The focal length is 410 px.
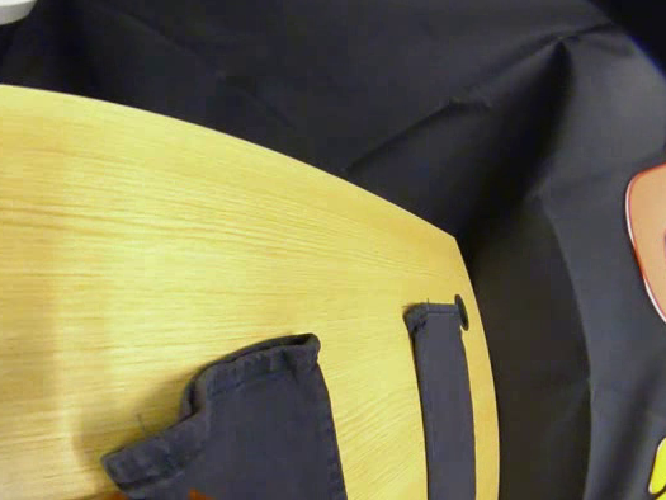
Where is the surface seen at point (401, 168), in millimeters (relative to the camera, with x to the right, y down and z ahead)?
(153, -193, 835)

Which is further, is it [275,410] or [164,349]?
[275,410]

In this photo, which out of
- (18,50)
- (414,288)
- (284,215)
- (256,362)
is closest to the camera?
(256,362)

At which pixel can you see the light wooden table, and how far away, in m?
(65, 293), 0.127 m

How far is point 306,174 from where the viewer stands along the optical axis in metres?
0.34

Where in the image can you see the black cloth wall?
(319, 37)

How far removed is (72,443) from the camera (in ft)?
0.34

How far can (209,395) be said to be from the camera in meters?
0.15

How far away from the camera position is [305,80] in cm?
70.4

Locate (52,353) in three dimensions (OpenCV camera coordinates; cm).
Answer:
(-9.6, 3.9, 11.2)

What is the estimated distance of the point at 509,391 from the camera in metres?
0.67

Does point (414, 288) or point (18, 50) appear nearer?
point (414, 288)

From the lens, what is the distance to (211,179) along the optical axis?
23.2 centimetres

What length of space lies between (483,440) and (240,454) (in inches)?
20.54

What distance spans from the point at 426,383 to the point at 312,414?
19.8 cm

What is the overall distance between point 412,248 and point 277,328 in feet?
0.99

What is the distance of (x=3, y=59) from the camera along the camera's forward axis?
53.4cm

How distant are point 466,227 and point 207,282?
0.69 m

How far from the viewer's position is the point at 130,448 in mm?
112
